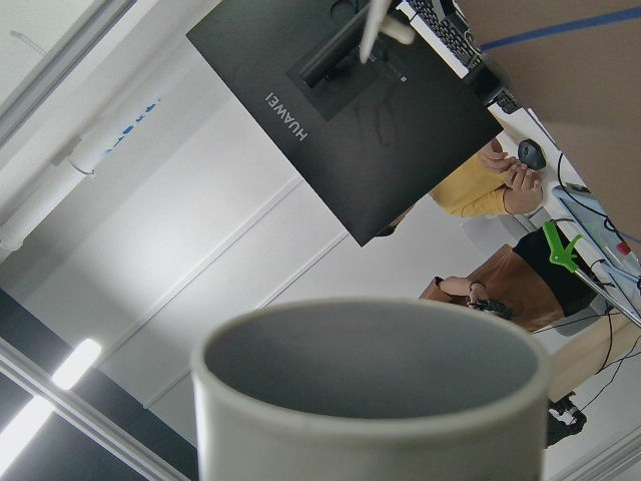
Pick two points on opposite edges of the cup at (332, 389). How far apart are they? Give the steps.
True span ≈ 7.8 cm
Edges: (194, 389), (547, 389)
Span in the image = 547 - 194 = 353 px
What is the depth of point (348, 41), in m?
0.741
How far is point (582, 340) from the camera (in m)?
1.629
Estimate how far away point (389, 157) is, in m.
0.807
